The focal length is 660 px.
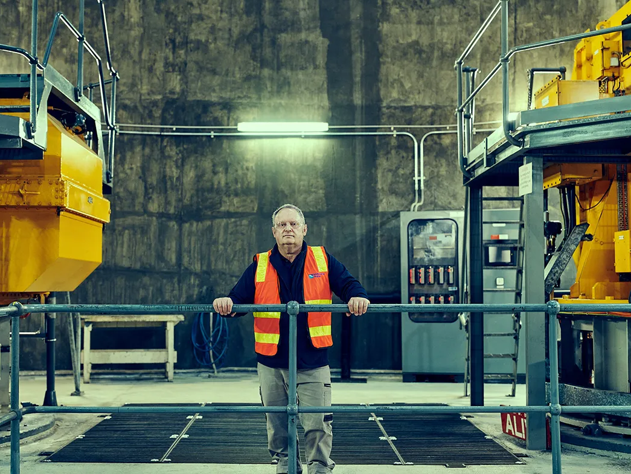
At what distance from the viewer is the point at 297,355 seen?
14.4 ft

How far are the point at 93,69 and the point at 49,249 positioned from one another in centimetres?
633

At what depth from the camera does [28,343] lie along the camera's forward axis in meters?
10.5

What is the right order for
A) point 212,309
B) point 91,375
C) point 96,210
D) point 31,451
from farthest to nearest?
point 91,375
point 96,210
point 31,451
point 212,309

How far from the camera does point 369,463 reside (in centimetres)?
526

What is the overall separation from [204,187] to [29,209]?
542cm

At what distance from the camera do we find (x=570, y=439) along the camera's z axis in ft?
19.8

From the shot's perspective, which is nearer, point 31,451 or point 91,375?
point 31,451

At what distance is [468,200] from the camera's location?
7.87 m

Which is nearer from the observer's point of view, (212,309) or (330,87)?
(212,309)

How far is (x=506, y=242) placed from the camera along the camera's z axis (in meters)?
10.3

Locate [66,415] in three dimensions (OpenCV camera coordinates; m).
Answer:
(-2.87, 2.05, 7.46)

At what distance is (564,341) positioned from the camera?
702 cm

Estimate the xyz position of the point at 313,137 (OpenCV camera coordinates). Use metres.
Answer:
(-0.04, -1.67, 11.04)

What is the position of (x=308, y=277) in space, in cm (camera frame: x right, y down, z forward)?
(-5, 27, 439)

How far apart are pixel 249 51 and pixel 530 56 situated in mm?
4778

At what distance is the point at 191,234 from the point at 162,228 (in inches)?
19.3

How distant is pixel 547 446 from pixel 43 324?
7.94m

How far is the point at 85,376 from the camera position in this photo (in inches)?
389

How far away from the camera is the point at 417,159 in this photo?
11088 mm

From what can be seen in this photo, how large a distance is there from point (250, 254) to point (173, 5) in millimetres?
4464

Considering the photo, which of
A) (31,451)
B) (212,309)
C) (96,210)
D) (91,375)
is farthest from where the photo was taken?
(91,375)

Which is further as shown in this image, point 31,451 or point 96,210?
point 96,210
